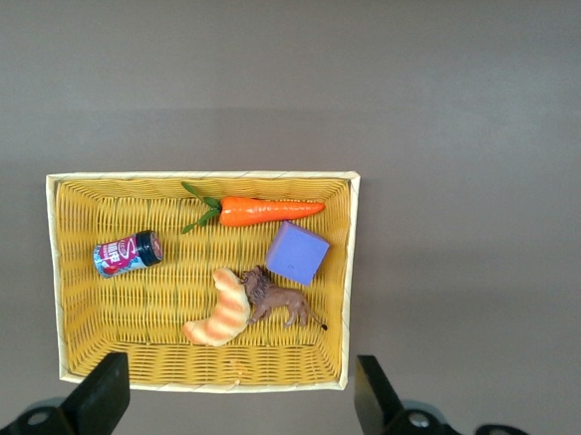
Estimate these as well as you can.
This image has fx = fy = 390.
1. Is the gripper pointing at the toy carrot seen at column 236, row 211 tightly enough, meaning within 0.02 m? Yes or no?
no
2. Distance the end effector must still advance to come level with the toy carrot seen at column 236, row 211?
about 35 cm
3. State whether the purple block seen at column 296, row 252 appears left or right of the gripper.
right
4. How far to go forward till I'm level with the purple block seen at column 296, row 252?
about 33 cm
